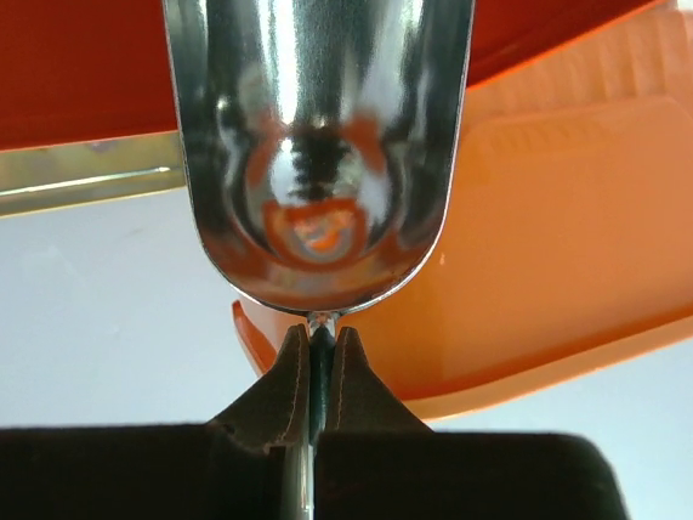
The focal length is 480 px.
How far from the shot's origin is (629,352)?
19.5 cm

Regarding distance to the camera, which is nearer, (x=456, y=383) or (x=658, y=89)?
(x=456, y=383)

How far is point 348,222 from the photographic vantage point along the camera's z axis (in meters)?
0.11

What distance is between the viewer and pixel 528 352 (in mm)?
183

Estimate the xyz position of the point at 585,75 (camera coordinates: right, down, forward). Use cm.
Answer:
(9.9, -7.6, 19.6)

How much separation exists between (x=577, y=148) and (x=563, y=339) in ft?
0.25

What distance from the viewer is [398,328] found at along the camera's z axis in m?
0.18

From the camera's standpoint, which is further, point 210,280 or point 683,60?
point 210,280

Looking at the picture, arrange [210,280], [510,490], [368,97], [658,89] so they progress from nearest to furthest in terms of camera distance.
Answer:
1. [510,490]
2. [368,97]
3. [658,89]
4. [210,280]

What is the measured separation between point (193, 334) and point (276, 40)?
2.008 ft

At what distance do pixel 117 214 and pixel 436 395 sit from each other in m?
0.54

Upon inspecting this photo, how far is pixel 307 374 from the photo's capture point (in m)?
0.10

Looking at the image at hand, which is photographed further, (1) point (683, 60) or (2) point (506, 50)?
(1) point (683, 60)

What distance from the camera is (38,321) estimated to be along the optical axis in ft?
1.77

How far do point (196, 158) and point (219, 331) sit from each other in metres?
0.60

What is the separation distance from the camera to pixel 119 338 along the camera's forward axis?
59.4 centimetres

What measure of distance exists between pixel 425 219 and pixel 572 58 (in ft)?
0.44

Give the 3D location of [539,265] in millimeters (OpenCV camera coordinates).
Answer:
(76, 2, 186)

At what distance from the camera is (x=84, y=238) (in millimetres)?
570

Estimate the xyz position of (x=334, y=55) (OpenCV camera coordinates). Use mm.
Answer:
(-2, -40, 95)

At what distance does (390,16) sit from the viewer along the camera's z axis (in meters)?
0.09

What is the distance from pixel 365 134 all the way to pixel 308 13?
2.6 cm

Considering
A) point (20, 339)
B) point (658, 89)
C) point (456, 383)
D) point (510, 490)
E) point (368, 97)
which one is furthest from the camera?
point (20, 339)
